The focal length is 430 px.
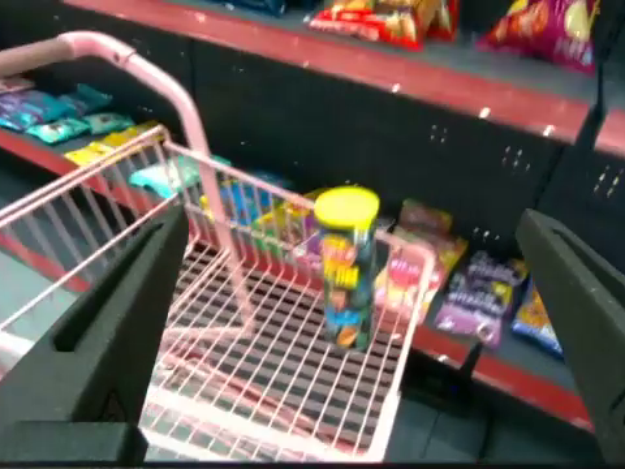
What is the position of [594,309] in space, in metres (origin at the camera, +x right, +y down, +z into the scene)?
(0.061, 0.016, 0.089)

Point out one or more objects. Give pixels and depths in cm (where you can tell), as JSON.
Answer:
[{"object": "yellow-lidded chip can", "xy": [347, 274], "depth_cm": 47.4}, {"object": "pink cart", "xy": [272, 371]}]

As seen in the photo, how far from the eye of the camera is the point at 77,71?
4.149 ft

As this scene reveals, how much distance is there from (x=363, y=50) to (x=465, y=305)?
18.03 inches

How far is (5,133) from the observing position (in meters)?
1.15

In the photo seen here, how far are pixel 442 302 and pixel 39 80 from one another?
1.41 meters

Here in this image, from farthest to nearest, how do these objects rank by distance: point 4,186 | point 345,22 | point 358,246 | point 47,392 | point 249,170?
point 4,186, point 249,170, point 345,22, point 358,246, point 47,392

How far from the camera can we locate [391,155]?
0.91 metres

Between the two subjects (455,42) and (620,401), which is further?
(455,42)

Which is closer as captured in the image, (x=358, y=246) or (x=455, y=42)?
(x=358, y=246)

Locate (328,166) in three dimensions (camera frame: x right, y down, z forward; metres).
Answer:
(0.040, -0.159, 0.995)

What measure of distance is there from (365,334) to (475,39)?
48.7cm

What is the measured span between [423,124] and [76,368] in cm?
84.2

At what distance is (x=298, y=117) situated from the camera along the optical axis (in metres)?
0.97

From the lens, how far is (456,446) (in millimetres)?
935

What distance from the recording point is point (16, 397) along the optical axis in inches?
2.77

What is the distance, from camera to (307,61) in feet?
1.91

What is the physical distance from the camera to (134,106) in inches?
47.77
